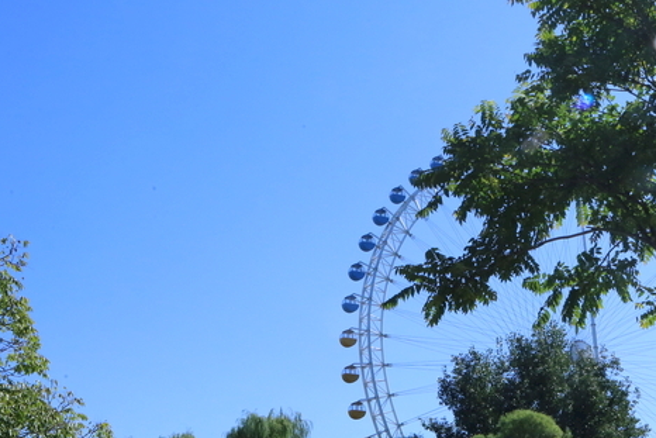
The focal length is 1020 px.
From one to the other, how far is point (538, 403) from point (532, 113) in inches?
1615

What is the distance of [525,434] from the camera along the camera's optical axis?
4112 centimetres

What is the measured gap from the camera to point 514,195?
10951 mm

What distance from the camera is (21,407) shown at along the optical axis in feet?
53.5

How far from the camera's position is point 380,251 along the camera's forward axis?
39146 mm

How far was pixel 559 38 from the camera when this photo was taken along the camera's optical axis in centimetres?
1135

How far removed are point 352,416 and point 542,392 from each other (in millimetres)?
12437

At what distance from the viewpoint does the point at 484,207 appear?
11.3m

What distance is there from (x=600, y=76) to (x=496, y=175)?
1461 mm

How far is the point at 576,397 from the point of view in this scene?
49.8 meters

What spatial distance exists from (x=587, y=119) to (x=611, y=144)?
29.6 inches

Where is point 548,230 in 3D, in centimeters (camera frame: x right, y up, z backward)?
(239, -14, -1121)

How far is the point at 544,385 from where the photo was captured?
5041cm

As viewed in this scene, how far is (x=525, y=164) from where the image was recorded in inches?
433

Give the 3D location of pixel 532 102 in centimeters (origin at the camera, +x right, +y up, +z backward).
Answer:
(226, 127, -1155)

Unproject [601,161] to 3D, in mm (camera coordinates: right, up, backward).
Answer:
(2756, 566, -10491)
